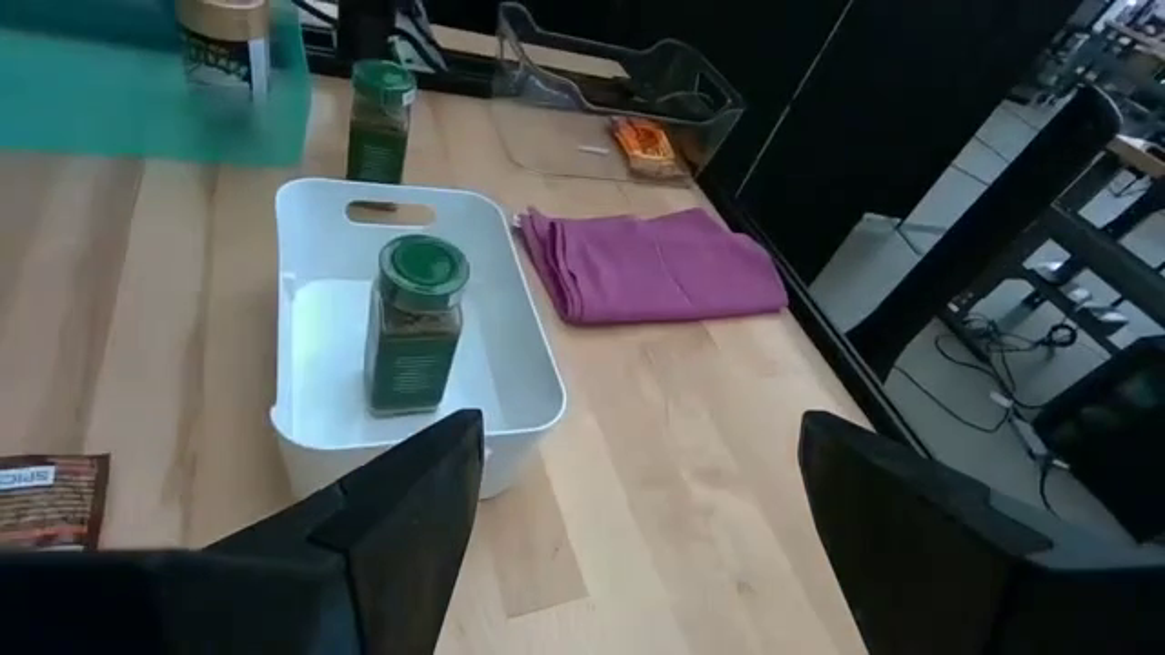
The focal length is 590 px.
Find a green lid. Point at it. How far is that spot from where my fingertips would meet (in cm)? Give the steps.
Where the fingertips would meet: pixel (641, 431), depth ≈ 10.9 cm
Green lid: pixel (423, 261), depth ≈ 29.4 cm
Forward = object depth − fingertip depth = 29.4 − 10.9 = 18.5 cm
Right of the fingertips ≈ -9.1 cm
Down from the fingertips ≈ -5.3 cm
Straight-line distance = √(forward² + right² + down²) = √(18.5² + (-9.1)² + (-5.3)²) = 21.3 cm
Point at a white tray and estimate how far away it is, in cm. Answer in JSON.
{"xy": [503, 379], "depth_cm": 38.7}
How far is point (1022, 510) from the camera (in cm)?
6.7
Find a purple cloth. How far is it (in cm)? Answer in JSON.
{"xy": [628, 270], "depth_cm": 51.6}
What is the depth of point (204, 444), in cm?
31.0
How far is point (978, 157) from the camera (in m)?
3.486
